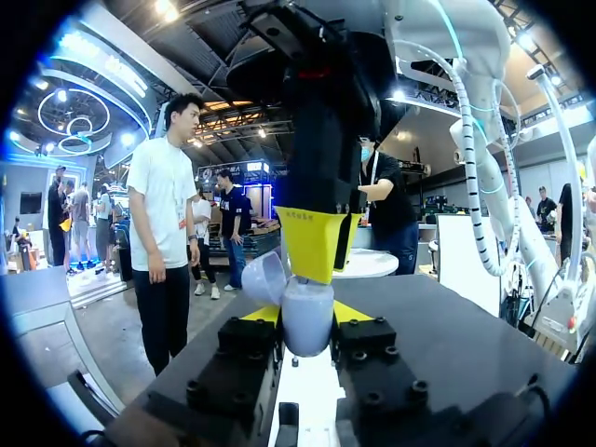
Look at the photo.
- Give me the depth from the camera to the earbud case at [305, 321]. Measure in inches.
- 3.4 inches
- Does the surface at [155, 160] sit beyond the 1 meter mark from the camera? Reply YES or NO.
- NO
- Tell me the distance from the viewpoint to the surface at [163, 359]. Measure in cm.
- 57.2 centimeters
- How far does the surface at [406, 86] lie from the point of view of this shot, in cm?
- 260.7 centimeters
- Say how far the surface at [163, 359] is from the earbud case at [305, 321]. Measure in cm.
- 101.0 centimeters
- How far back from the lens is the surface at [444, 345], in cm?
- 23.9 centimeters
